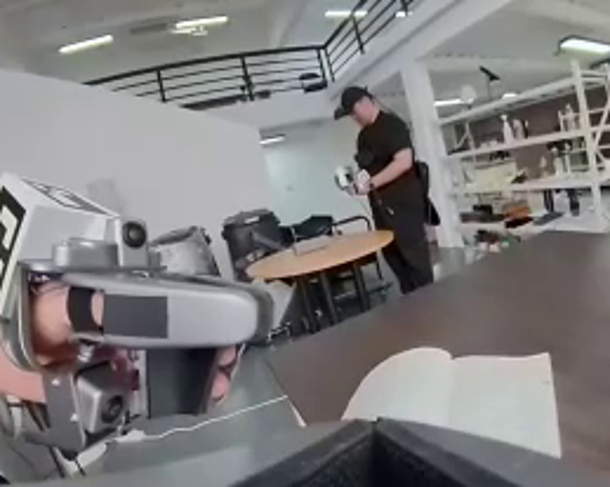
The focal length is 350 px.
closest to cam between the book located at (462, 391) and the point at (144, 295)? the point at (144, 295)
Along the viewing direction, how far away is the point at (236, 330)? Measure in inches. ~6.3 in
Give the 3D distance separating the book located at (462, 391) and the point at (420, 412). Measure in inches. ~3.8 in
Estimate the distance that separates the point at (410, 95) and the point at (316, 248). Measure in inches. ~105.1 in
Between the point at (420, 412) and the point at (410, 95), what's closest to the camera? the point at (420, 412)
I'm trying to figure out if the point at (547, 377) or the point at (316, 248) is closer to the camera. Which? the point at (547, 377)
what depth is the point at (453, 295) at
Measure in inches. ~36.4 in
